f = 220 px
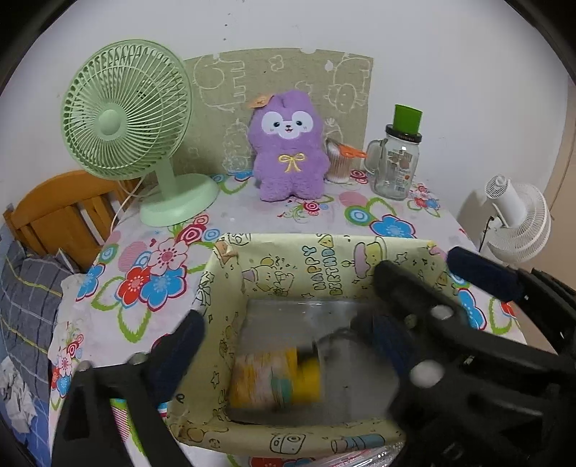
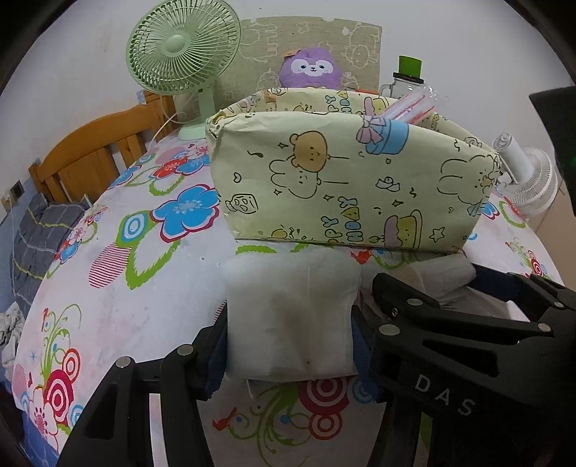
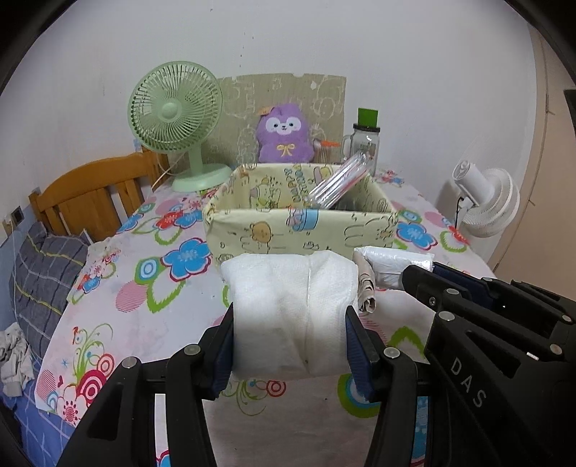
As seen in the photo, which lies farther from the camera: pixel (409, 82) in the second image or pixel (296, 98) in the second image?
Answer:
pixel (409, 82) in the second image
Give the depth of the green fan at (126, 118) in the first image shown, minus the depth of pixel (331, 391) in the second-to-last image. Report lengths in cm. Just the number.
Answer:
7.7
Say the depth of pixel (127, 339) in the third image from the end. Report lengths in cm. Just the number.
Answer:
19.8
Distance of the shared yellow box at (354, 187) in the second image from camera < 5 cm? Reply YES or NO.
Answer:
NO
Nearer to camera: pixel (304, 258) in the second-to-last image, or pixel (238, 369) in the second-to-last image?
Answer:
pixel (238, 369) in the second-to-last image
